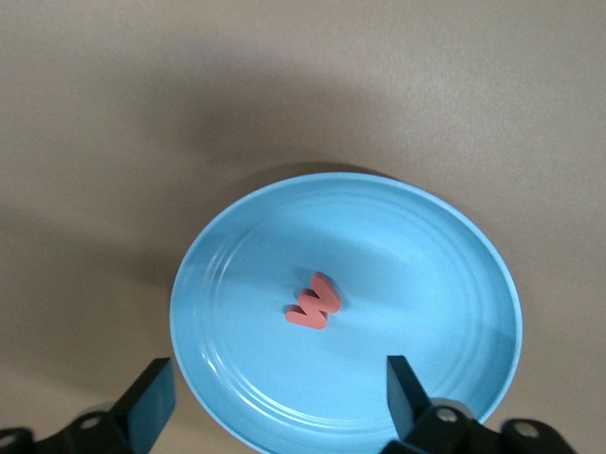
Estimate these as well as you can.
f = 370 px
EE-frame delta to the blue plate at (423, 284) (cm; use signs: + is left and up and forward) = -8.0, +2.2, +4.9
